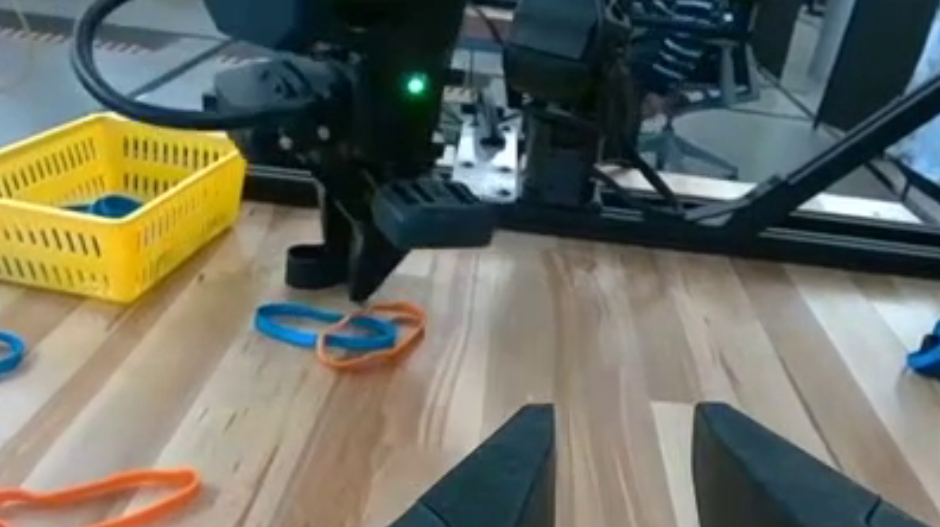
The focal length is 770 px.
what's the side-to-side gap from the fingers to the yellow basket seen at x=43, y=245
282 millimeters left
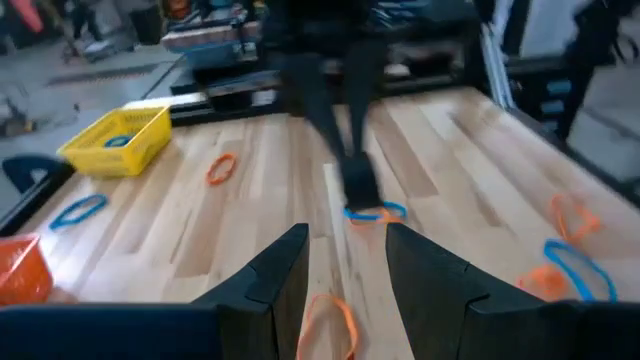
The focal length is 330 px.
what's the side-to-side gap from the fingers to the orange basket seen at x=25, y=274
287 millimeters left
